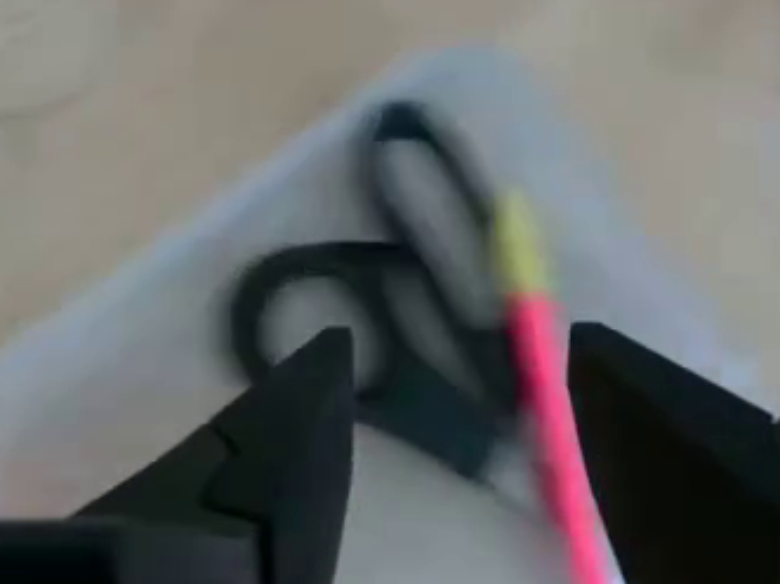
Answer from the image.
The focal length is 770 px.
Is the pink pen @ (554, 432) within 27 millimetres of the gripper's line of approach? Return a boolean.
false
For this image, determine the depth of the scissors @ (392, 314). (Unit: mm) Digits only.
171
Relative to my fingertips, how far to the side is the scissors @ (392, 314)? (Unit: mm) Digits only. Count right as positive.
-9
how far ahead along the gripper direction is the pink pen @ (554, 432)
(Unit: mm) Digits only.
55
